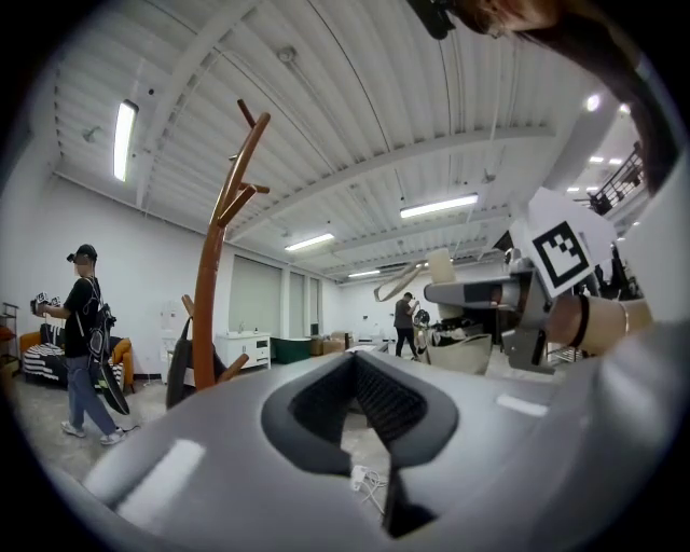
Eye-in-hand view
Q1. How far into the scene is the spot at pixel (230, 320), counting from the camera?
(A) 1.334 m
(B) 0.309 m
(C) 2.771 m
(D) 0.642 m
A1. (C) 2.771 m

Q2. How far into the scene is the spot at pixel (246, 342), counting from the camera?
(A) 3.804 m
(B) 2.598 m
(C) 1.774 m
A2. (B) 2.598 m

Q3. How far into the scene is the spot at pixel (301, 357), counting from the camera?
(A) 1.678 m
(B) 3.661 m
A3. (B) 3.661 m

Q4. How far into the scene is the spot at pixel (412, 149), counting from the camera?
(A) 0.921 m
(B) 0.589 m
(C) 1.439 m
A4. (C) 1.439 m

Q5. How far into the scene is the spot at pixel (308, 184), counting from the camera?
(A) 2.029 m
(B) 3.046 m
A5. (A) 2.029 m

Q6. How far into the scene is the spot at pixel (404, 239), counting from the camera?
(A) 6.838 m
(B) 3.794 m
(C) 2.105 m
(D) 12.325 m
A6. (B) 3.794 m

